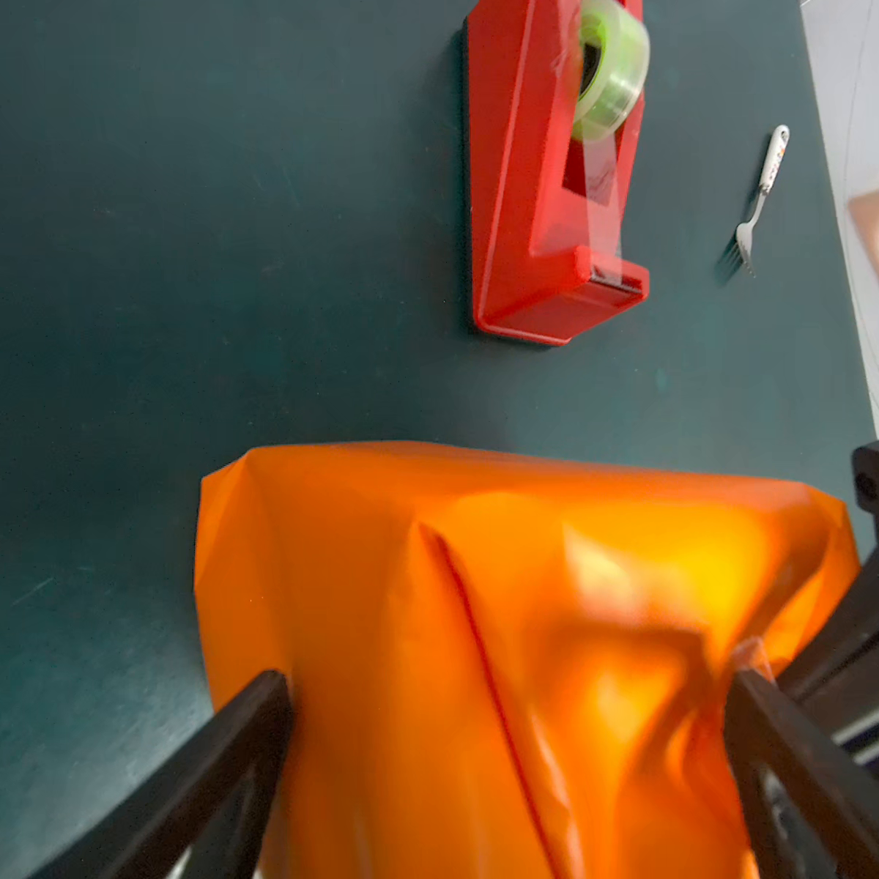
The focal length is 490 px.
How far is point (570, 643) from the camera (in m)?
0.081
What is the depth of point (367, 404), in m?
0.201
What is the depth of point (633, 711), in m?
0.085
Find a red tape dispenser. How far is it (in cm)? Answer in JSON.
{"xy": [555, 56], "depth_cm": 19.6}
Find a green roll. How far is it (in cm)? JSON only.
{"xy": [614, 38], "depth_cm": 19.2}
